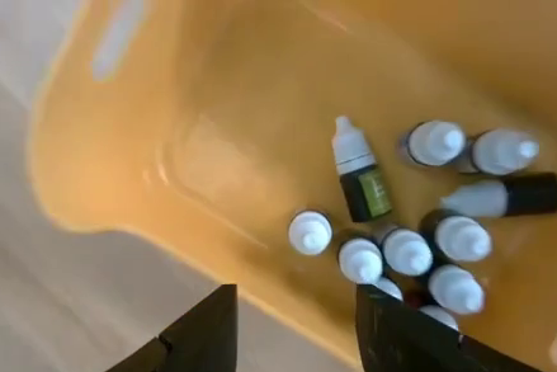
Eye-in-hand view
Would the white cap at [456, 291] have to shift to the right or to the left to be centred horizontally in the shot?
left
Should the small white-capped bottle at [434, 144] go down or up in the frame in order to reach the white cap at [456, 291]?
down
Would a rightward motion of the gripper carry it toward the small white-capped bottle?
Yes
